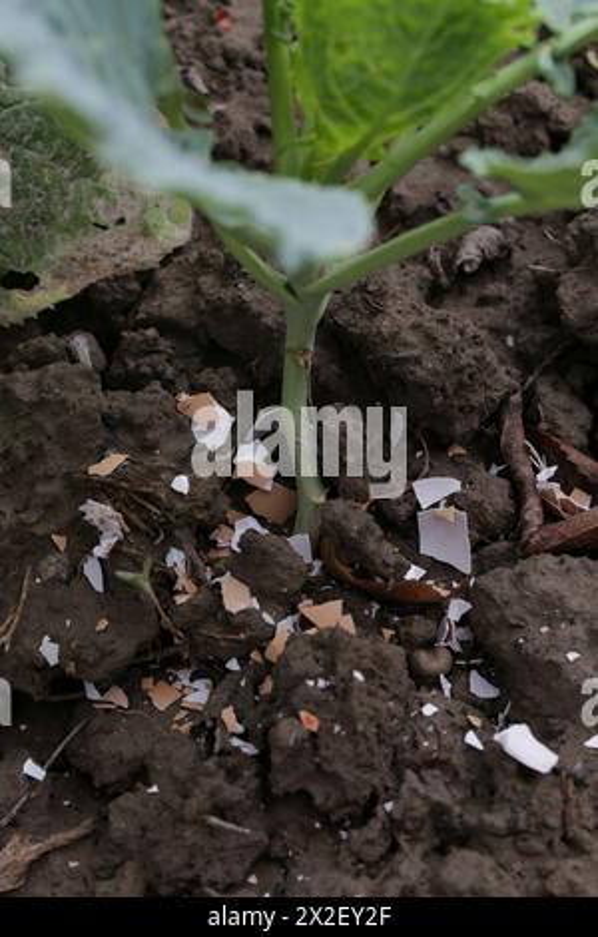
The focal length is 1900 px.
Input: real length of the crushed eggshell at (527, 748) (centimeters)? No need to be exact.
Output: 2
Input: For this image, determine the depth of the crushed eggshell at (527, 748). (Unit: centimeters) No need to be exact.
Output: 50
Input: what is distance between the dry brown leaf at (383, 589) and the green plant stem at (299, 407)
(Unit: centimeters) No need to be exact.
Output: 6
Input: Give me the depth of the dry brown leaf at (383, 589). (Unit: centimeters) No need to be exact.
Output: 53
